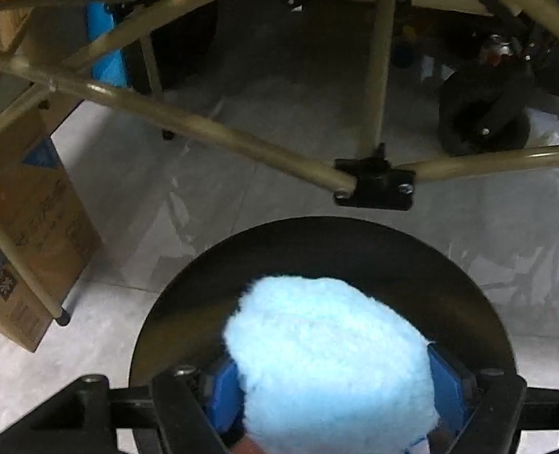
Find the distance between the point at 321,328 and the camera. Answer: 12.2 centimetres
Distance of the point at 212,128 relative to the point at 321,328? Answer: 15.3 centimetres
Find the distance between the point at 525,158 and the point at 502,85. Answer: 47.2 centimetres
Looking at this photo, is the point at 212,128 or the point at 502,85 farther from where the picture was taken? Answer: the point at 502,85
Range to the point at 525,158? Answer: 21.2 centimetres
